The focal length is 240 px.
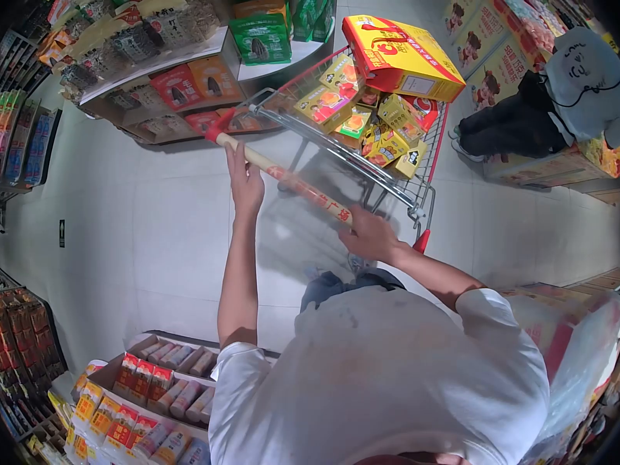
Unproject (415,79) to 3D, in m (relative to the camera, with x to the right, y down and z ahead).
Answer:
(0.300, -0.431, 0.520)

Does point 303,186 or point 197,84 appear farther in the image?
point 197,84

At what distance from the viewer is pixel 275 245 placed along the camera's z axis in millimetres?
1351

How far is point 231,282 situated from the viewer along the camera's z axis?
1.271ft

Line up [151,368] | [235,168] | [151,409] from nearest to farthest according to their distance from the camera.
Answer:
[235,168] < [151,409] < [151,368]

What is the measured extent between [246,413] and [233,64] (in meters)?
1.03

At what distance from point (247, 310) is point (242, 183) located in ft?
0.73

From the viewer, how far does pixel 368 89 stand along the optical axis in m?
0.66

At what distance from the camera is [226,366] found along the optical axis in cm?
28.6

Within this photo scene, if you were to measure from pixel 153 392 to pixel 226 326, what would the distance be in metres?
1.03

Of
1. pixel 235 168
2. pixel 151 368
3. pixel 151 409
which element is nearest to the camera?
pixel 235 168

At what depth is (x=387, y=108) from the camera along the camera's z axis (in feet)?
1.88

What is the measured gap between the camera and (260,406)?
0.741 feet

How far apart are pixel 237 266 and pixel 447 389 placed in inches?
14.11

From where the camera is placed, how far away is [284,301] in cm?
131.0

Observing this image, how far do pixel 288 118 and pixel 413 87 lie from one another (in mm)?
382

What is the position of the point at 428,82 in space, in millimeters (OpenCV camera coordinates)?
(345, -434, 525)

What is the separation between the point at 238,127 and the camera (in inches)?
47.18

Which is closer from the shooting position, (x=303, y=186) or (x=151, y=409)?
(x=303, y=186)

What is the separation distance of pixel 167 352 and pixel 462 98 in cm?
279.1

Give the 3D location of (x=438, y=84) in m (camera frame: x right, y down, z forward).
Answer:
(0.387, -0.440, 0.531)

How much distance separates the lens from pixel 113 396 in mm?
514
